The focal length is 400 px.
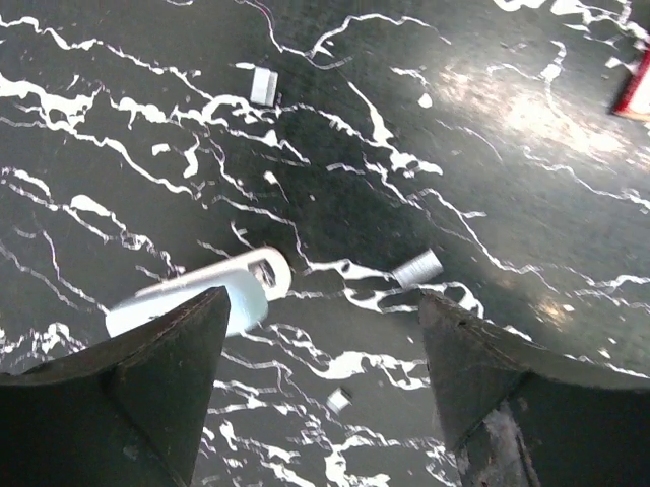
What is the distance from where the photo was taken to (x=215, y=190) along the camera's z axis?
0.229m

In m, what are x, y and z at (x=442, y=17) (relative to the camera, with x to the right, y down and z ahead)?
(0.055, -0.108, 0.185)

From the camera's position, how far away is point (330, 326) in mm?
239

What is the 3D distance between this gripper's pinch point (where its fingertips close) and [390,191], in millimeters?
87

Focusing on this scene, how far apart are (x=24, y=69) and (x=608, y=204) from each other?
1.081 feet

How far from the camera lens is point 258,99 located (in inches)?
7.85

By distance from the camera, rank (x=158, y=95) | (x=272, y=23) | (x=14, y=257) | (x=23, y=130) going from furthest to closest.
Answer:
1. (x=14, y=257)
2. (x=23, y=130)
3. (x=158, y=95)
4. (x=272, y=23)

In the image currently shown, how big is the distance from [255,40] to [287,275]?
12.7cm

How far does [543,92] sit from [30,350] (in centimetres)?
36.9

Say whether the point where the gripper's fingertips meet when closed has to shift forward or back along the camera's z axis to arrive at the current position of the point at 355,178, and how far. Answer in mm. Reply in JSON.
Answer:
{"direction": "forward", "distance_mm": 63}

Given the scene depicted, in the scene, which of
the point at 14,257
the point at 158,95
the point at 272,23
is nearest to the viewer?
the point at 272,23

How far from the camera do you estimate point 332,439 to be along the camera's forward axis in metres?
0.261

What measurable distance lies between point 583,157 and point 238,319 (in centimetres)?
18.4

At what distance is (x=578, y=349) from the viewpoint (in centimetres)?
21.6

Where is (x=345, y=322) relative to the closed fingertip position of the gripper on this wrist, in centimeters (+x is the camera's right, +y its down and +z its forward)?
(1.3, 2.5, 8.7)

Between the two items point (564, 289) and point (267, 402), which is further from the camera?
point (267, 402)

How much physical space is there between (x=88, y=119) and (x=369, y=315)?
0.202 meters

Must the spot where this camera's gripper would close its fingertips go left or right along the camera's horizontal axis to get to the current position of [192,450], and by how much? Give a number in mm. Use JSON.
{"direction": "left", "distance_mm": 37}

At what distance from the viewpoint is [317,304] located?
0.237 metres

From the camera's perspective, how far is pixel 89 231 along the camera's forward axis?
25.2 cm

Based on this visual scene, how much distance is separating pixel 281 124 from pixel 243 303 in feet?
0.319

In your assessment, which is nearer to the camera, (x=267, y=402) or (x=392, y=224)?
(x=392, y=224)

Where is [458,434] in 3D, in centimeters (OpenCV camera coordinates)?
(3.6, 5.1, 10.7)

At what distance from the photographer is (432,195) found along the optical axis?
0.208m

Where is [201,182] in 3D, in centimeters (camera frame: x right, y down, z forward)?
(-7.2, -3.8, 22.9)

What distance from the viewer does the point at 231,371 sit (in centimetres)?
26.1

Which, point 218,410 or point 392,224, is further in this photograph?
point 218,410
